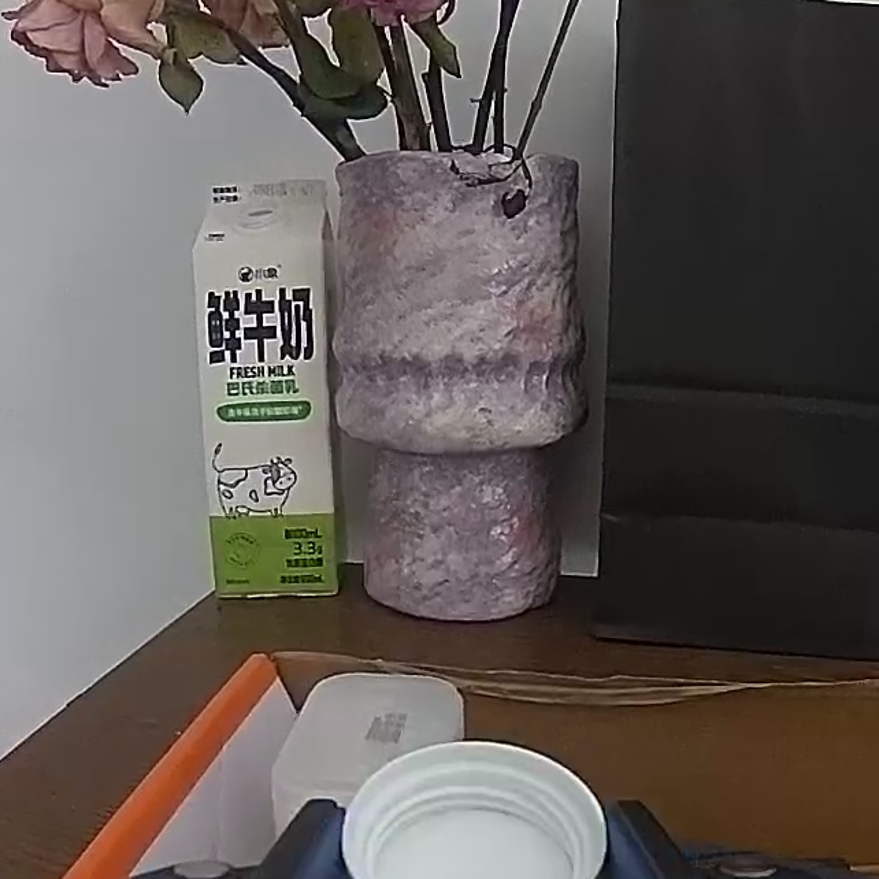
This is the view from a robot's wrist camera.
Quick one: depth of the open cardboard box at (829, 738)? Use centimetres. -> 30.4 centimetres
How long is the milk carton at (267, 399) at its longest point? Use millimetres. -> 234 millimetres
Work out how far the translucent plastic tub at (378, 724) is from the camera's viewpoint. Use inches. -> 10.0 inches
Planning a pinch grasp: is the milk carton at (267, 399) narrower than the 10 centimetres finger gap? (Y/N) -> Y
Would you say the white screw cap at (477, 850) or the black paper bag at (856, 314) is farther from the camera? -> the black paper bag
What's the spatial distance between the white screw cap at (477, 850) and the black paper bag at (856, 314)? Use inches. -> 15.7 inches
